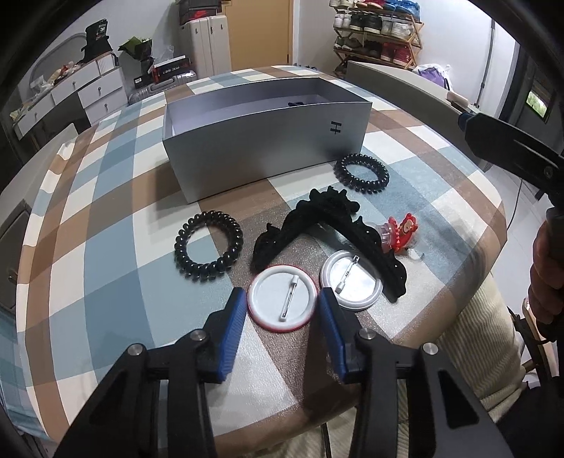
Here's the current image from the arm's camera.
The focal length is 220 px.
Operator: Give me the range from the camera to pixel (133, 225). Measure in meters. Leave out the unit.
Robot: 0.157
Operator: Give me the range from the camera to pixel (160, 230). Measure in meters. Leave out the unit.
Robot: 0.154
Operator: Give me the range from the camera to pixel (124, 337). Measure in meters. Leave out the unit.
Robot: 0.105
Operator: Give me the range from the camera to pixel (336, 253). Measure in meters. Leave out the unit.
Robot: 0.139
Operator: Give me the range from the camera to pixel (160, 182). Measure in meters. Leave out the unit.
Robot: 0.187
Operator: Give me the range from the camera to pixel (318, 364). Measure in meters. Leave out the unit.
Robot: 0.103
